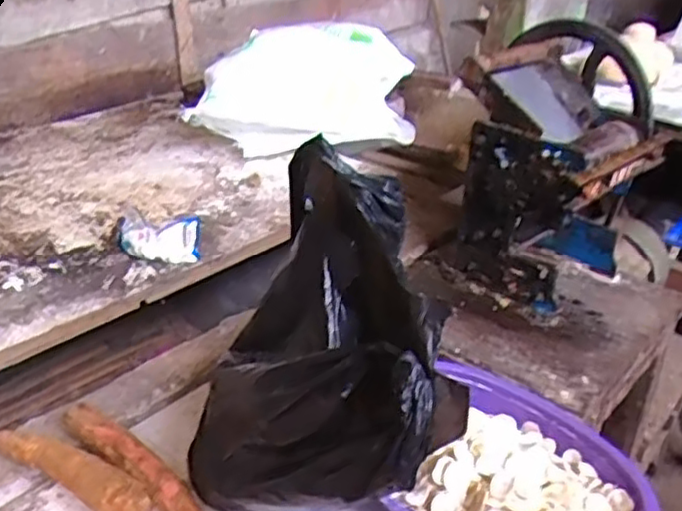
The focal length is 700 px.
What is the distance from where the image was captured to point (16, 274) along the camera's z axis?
40.28 inches

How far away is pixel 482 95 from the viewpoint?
880 mm

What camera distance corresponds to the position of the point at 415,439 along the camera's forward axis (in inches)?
19.13

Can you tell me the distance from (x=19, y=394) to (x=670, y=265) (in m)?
1.449

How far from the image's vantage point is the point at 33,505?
69.4cm

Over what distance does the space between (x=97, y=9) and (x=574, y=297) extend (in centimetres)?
131.0

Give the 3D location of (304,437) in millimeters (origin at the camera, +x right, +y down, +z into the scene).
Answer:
(-30, 149, 573)

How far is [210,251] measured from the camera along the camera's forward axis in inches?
42.89

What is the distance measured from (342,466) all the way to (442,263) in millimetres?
590

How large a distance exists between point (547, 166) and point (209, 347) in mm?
482

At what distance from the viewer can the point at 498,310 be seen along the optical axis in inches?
38.80

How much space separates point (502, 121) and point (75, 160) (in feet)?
3.034

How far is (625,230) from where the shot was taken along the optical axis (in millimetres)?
1257

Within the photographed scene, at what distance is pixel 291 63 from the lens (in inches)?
56.82

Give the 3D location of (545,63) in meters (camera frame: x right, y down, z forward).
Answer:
(0.281, -0.264, 0.963)

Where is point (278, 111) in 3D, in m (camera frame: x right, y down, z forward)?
(-0.124, -0.285, 1.388)

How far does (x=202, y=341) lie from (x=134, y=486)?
10.82 inches

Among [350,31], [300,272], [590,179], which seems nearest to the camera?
[300,272]

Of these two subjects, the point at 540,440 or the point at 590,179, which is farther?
the point at 590,179

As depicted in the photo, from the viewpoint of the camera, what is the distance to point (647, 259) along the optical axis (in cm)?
126.7

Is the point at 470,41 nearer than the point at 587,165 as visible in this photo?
No

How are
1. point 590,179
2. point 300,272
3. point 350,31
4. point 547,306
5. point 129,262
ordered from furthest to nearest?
1. point 350,31
2. point 129,262
3. point 547,306
4. point 590,179
5. point 300,272

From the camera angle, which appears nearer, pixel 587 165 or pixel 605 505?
pixel 605 505
